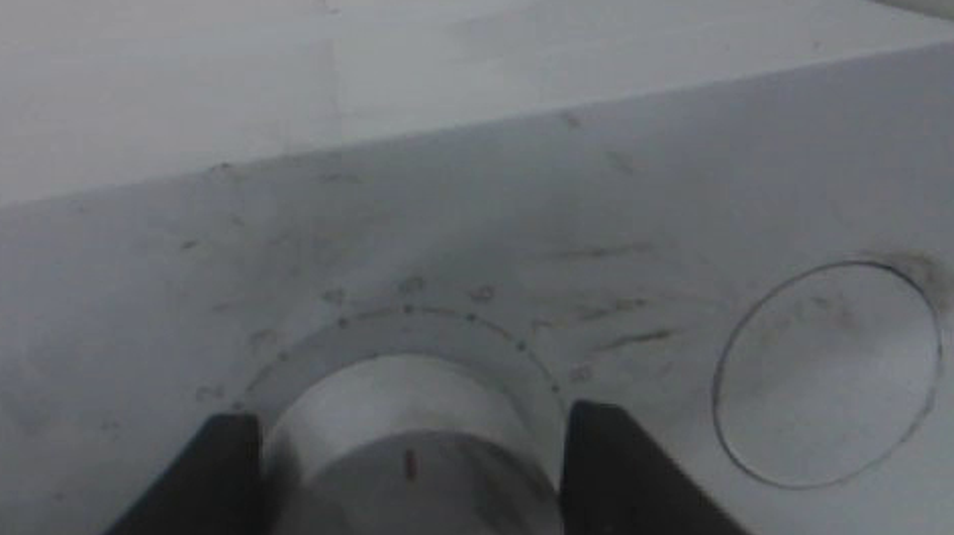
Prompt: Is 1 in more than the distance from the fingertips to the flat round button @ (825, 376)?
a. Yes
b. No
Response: b

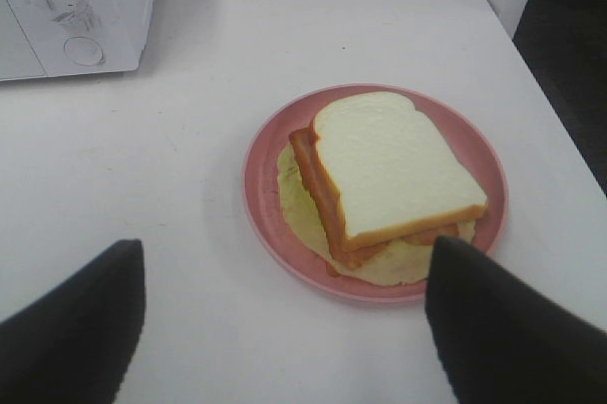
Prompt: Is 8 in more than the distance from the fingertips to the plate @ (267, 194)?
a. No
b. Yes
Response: a

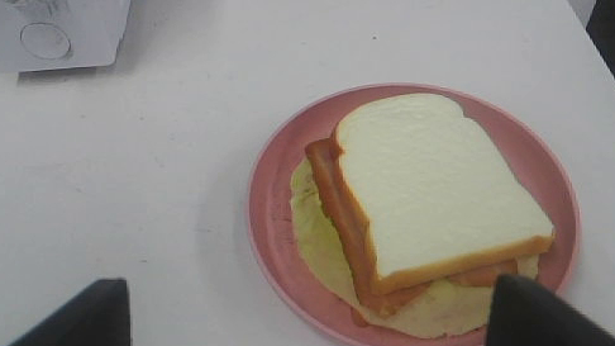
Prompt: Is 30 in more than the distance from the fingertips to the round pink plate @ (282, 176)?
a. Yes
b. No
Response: a

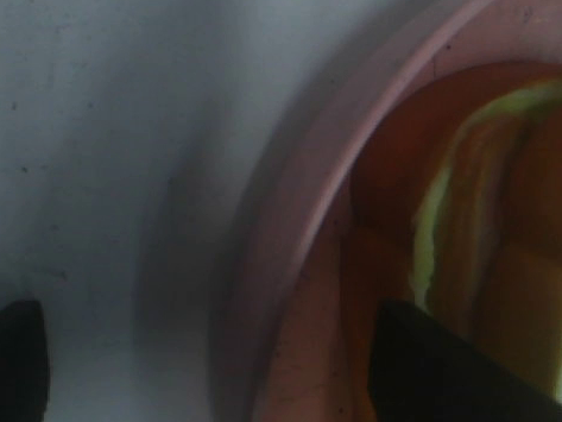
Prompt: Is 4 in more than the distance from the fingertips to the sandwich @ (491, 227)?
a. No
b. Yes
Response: b

